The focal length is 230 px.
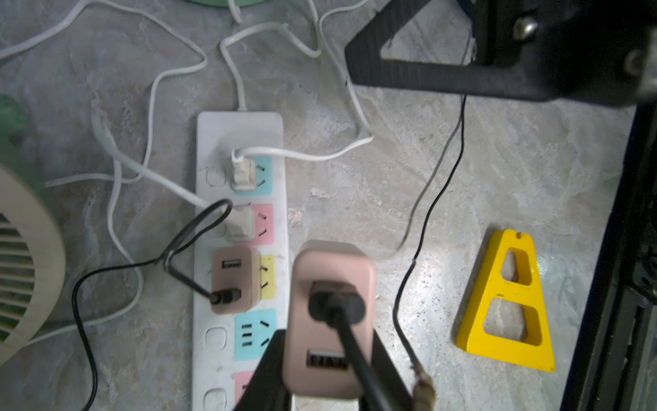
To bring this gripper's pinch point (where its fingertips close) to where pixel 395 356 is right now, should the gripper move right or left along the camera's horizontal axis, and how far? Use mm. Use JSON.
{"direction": "right", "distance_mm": 69}

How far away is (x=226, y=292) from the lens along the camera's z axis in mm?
143

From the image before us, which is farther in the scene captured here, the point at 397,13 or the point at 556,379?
the point at 556,379

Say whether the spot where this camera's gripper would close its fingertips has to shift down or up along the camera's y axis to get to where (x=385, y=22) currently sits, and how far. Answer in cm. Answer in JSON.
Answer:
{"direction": "up", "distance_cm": 12.3}

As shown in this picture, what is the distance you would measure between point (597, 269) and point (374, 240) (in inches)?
10.72

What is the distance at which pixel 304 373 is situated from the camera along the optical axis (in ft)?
0.203

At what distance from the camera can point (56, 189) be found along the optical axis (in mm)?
210

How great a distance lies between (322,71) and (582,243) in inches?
14.24

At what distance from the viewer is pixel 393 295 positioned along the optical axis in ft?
0.772

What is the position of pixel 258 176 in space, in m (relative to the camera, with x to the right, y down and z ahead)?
(-0.060, -0.026, 0.209)

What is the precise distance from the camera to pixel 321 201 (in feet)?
0.792

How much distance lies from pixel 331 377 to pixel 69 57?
358 millimetres

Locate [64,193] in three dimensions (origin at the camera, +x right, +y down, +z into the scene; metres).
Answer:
(-0.239, -0.012, 0.210)

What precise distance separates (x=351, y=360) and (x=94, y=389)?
0.264m

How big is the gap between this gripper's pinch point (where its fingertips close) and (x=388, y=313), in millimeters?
159

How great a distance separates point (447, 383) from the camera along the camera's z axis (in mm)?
228

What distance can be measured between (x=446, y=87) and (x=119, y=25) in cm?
33.2

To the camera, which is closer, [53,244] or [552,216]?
[53,244]

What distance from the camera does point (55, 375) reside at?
7.41 inches

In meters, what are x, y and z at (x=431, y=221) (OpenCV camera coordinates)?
(0.118, 0.014, 0.254)

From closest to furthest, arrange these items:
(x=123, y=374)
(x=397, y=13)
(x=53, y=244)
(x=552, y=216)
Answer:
(x=397, y=13)
(x=53, y=244)
(x=123, y=374)
(x=552, y=216)

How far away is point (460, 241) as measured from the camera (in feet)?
0.835

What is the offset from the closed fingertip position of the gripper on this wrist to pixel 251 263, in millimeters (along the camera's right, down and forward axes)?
(-49, -16, 56)

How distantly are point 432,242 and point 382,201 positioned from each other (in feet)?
0.224

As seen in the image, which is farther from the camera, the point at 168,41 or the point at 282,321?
the point at 168,41

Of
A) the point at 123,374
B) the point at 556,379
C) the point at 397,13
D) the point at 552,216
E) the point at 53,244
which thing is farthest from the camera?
the point at 552,216

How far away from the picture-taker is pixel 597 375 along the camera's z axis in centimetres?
24.7
